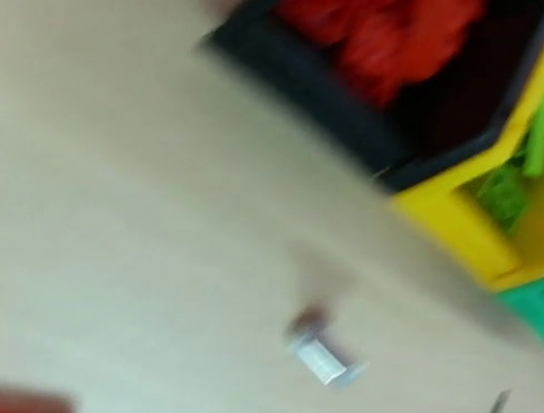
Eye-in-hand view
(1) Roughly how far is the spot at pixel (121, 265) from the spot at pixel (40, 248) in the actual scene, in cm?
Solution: About 4.1 cm
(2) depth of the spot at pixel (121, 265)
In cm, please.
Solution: About 22.0 cm
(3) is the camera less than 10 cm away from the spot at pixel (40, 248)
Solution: No
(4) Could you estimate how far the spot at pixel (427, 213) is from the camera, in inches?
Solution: About 9.3 in
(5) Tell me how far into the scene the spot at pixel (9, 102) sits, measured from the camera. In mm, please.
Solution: About 183 mm
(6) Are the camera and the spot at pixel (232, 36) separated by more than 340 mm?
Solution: No
